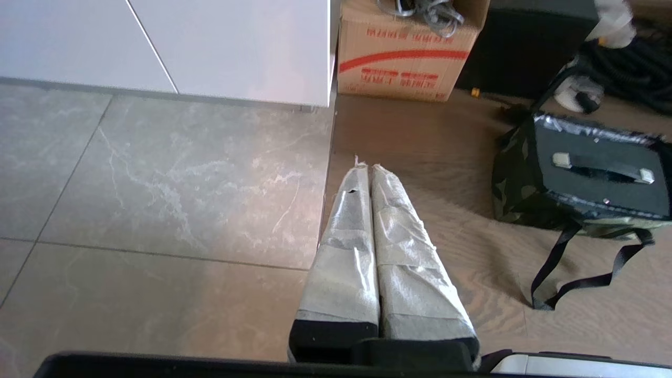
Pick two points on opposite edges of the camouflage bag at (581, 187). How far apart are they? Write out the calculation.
Physical size: about 36.9 cm
Opposite edges: (581, 120), (581, 287)
Apparent size = 287 - 120 = 167 px
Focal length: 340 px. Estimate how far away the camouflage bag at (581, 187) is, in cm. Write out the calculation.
Depth = focal length * physical size / apparent size = 340 * 36.9 / 167 = 75.1 cm
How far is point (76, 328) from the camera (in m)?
0.67
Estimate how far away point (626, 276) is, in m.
0.75
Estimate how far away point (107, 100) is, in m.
0.93
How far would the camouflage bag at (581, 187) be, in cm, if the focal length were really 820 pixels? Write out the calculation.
Depth = focal length * physical size / apparent size = 820 * 36.9 / 167 = 181.2 cm
